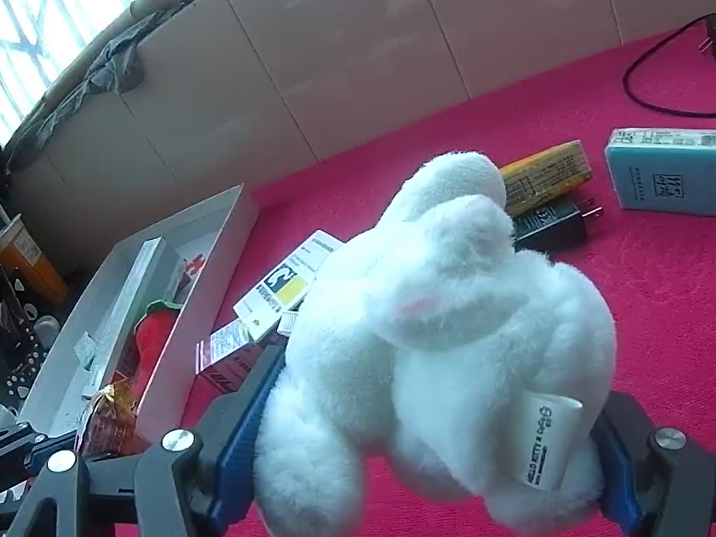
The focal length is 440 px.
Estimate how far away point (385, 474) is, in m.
0.19
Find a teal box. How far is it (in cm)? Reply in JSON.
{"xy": [661, 170], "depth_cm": 22.1}
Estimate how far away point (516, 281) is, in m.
0.07
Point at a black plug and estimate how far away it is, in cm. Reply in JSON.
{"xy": [550, 228], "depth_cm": 25.2}
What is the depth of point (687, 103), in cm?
31.7
